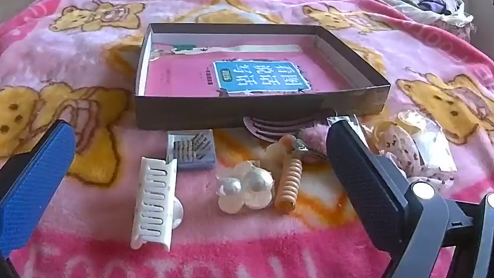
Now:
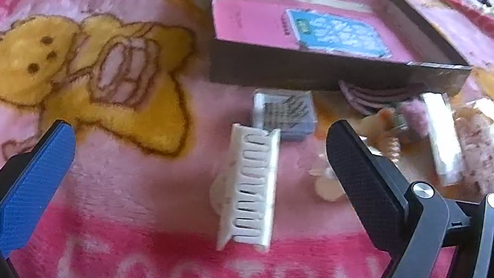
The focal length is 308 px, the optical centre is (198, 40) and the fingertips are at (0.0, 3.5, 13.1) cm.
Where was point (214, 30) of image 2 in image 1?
[138, 89]
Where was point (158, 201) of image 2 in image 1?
[94, 218]
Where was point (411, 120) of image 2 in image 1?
[310, 142]
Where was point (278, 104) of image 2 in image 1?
[185, 141]
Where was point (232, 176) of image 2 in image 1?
[140, 194]
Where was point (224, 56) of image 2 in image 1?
[146, 108]
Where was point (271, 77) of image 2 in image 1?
[191, 121]
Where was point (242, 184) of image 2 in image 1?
[147, 199]
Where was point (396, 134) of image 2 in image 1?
[297, 156]
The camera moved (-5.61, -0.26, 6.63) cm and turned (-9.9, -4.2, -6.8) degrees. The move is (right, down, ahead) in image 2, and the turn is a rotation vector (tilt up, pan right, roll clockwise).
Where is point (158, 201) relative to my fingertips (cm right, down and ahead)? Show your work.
Match in image 1: (94, 218)
Lens distortion: too large to triangulate
Estimated depth ≈ 16.4 cm
Right of the camera ≈ -2.4 cm
Down from the camera ≈ 9.6 cm
From the fingertips = (right, down, depth) - fingertips = (-2.4, 9.6, 16.4) - (0.0, 3.5, 13.1) = (-2.4, 6.1, 3.3) cm
Between the fingers? no
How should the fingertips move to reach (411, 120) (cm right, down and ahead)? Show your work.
Match in image 1: (310, 142)
Lens distortion: too large to triangulate
Estimated depth ≈ 19.6 cm
Right of the camera ≈ 17.0 cm
Down from the camera ≈ 6.4 cm
From the fingertips = (right, down, depth) - fingertips = (17.0, 6.4, 19.6) - (0.0, 3.5, 13.1) = (17.0, 2.9, 6.5) cm
Between the fingers? no
